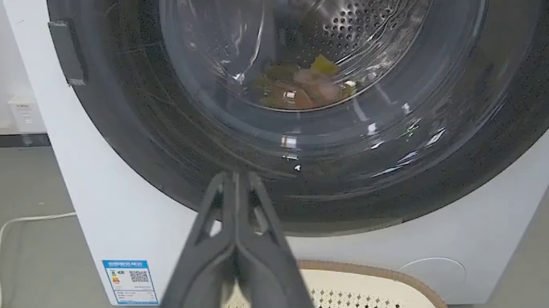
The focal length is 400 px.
The range from the camera to point (333,18) is 43 cm.
The depth of point (76,76) is 37 cm.
Between point (307,200) and point (494,241), the greater distance from the camera belongs to point (494,241).
Point (111,240) is at a depth of 54 cm.
